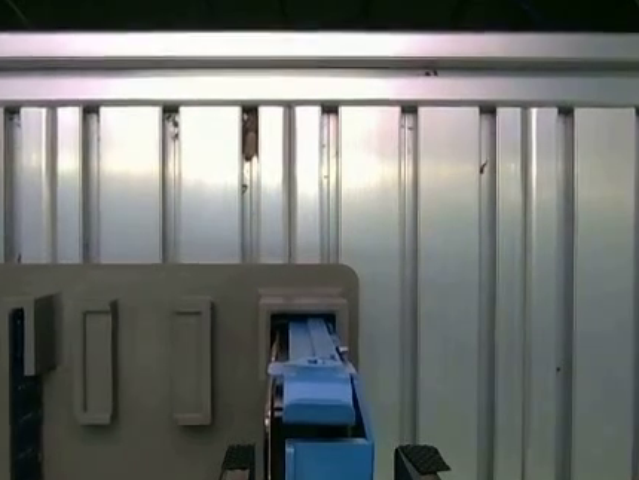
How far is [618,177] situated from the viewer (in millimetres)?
307

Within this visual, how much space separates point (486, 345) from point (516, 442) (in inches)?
2.04

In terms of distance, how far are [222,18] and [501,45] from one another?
35.48 inches

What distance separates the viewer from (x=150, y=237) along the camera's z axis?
0.29 meters

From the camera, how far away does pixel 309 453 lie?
0.14 m

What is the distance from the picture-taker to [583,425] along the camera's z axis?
1.007ft

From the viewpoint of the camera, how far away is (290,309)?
0.833ft

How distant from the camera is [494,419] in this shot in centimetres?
30.4

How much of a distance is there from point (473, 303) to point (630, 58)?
147 mm

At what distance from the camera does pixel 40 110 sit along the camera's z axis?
0.29 metres

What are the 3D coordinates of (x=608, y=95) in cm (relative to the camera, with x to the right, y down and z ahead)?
(14.6, -7.3, 30.4)

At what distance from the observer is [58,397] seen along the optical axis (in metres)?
0.28

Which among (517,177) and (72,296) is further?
(517,177)

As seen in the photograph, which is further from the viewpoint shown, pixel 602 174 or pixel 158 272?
pixel 602 174

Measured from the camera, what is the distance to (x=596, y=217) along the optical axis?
307mm

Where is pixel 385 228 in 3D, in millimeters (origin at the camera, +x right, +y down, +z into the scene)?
(33, -6, 300)

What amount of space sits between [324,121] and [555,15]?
40.08 inches

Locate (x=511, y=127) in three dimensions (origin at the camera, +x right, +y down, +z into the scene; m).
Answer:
(0.097, -0.057, 0.303)

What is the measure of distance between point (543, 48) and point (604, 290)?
12.7cm

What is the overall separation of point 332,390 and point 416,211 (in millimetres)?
172

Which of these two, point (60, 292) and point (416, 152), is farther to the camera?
point (416, 152)
